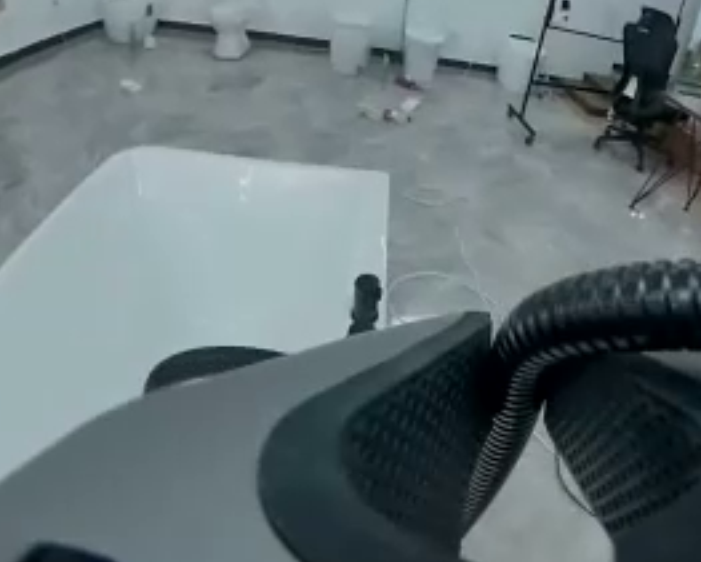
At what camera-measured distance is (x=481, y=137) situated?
252.4 cm

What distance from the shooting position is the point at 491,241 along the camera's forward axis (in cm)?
177.4

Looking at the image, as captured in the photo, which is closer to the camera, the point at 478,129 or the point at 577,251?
the point at 577,251

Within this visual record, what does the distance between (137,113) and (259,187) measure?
192.0cm

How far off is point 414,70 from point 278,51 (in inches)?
52.08

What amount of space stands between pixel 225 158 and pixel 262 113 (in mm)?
1661

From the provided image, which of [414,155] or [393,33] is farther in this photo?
[393,33]

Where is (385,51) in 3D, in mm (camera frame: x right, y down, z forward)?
(225, -2217, 3611)

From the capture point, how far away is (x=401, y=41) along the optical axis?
11.557 feet

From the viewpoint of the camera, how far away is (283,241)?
43.17 inches

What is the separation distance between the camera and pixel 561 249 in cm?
173.5

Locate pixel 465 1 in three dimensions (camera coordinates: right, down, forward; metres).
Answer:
(0.951, -2.639, 3.135)

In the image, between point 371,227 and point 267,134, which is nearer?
point 371,227

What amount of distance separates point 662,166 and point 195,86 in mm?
3551

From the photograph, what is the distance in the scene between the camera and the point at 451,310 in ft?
4.938

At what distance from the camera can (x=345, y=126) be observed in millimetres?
2523

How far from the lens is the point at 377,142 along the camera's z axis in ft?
7.828

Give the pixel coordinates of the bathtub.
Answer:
[115,281]
